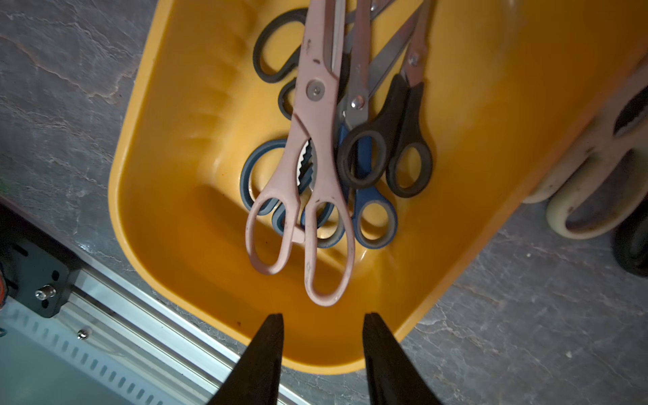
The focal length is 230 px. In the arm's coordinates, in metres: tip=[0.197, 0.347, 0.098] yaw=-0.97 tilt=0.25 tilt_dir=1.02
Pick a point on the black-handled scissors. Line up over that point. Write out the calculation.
Black-handled scissors: at (295, 16)
Going straight down, the gripper lands at: (333, 243)
Gap right in the picture ≈ -0.025 m
Gap up in the picture ≈ 0.141 m
Picture right, in the arm's axes = (cos(yaw), sin(yaw)) = (cos(-0.97), sin(-0.97)) = (0.565, -0.825)
Picture up, in the arm's axes = (-sin(yaw), cos(yaw)) = (0.825, 0.565)
Move = gap right × picture right + gap up × picture up = -0.025 × (0.565, -0.825) + 0.141 × (0.825, 0.565) = (0.102, 0.100) m
Target = tip + move = (0.197, 0.347) + (0.102, 0.100) = (0.299, 0.447) m
Length of the move = √(0.102² + 0.100²) = 0.143 m
Lined up before the move (within 0.02 m)? 0.143 ≥ 0.02, so no
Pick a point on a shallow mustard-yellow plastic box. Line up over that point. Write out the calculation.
Shallow mustard-yellow plastic box: at (527, 63)
Going straight down, the gripper lands at: (333, 243)
Gap right in the picture ≈ 0.102 m
Gap up in the picture ≈ 0.110 m
Picture right, in the arm's axes = (cos(yaw), sin(yaw)) = (cos(-0.97), sin(-0.97)) = (0.565, -0.825)
Picture up, in the arm's axes = (-sin(yaw), cos(yaw)) = (0.825, 0.565)
Move = gap right × picture right + gap up × picture up = 0.102 × (0.565, -0.825) + 0.110 × (0.825, 0.565) = (0.148, -0.022) m
Target = tip + move = (0.197, 0.347) + (0.148, -0.022) = (0.345, 0.325) m
Length of the move = √(0.148² + (-0.022)²) = 0.150 m
Lined up before the move (within 0.02 m)? 0.150 ≥ 0.02, so no
